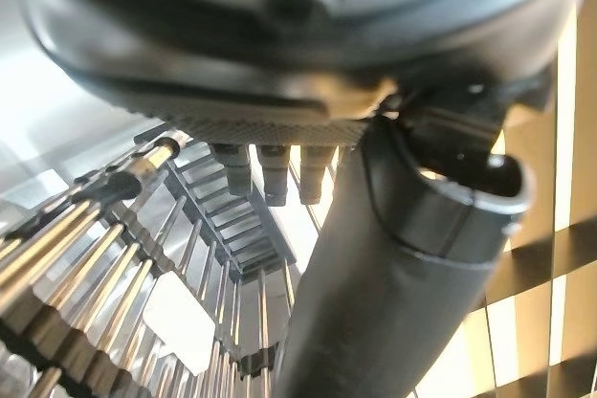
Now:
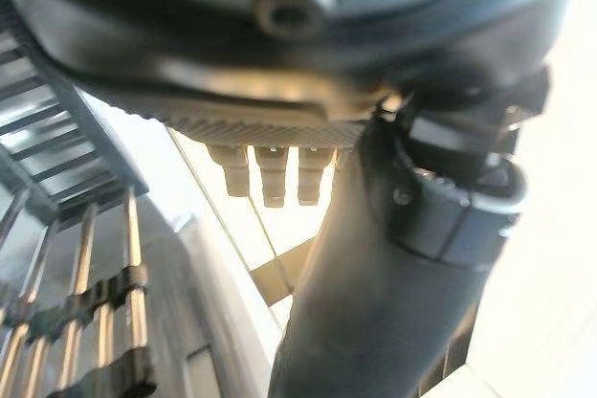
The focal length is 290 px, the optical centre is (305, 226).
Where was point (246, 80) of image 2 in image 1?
moved
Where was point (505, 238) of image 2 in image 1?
on the gripper
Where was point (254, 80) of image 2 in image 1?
moved
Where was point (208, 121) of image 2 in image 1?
on the gripper
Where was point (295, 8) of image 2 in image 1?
on the gripper
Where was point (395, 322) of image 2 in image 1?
on the gripper
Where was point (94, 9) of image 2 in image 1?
on the gripper
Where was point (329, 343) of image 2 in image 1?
on the gripper
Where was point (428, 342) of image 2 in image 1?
on the gripper
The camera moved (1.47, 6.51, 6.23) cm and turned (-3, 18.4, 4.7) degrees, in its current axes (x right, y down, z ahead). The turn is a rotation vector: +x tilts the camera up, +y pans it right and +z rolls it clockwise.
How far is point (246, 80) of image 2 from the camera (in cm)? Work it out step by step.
Same point in image 1: it moved, so can't triangulate
Depth ≈ 5.2 cm
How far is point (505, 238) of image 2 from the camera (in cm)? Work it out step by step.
Same point in image 1: it moves with the camera, so can't triangulate
Depth ≈ 5.7 cm
